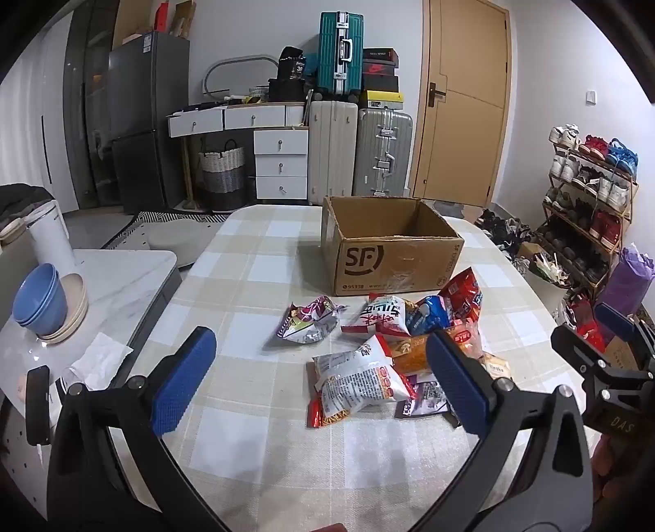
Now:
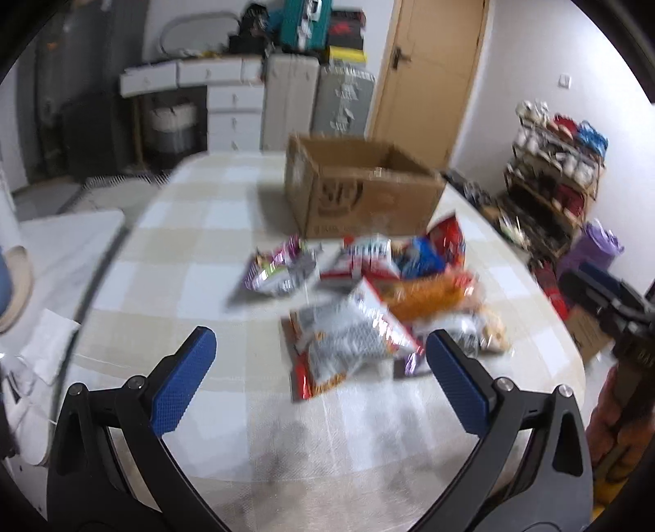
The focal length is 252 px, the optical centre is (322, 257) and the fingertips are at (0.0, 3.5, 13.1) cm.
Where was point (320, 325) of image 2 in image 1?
[332, 370]
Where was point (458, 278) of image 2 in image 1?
[458, 335]
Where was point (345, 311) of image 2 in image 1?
[352, 361]
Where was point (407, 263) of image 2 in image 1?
[420, 319]
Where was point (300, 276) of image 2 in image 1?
[324, 330]
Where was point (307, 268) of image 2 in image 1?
[330, 324]
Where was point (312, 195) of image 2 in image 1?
[339, 257]
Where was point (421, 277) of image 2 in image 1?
[427, 333]
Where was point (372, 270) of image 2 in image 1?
[384, 326]
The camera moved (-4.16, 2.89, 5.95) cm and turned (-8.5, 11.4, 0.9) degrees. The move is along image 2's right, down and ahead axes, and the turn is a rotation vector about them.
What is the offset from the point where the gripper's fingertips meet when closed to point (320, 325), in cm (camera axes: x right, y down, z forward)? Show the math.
In image 1: (332, 370)
Lens distortion: small
Corrected for the turn = (332, 370) rotated by (8.5, -11.4, -0.9) degrees = (284, 329)
Shift in x = 284 - 320 = -36 px
Pixels from centre = 284 - 322 = -38 px
Depth = (focal length · move right - pixels from centre · move ahead) / shift = (252 · (-4.16) - (-38) · 5.95) / (-36) = (-1048.32 - (-226.1)) / (-36) = -822.22 / (-36) = 22.8 cm
Right of the camera = (x - centre x) · depth / focal length = (320 - 322) · 22.8 / 252 = -0.2 cm
Down from the camera = (y - centre y) · depth / focal length = (325 - 257) · 22.8 / 252 = 6.2 cm
From the fingertips = (right, down, depth) - fingertips = (-0.2, 6.2, 22.8) - (0.0, 3.5, 13.1) = (-0.2, 2.7, 9.7) cm
If I closed now, would that point be between the fingertips? no
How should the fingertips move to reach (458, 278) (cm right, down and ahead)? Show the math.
In image 1: (458, 335)
Lens distortion: too large to triangulate
Depth by eye ≈ 26.2 cm
Right of the camera ≈ 15.9 cm
Down from the camera ≈ 2.4 cm
From the fingertips = (right, down, depth) - fingertips = (15.9, 2.4, 26.2) - (0.0, 3.5, 13.1) = (15.9, -1.1, 13.1) cm
If I closed now, would that point be between the fingertips? no
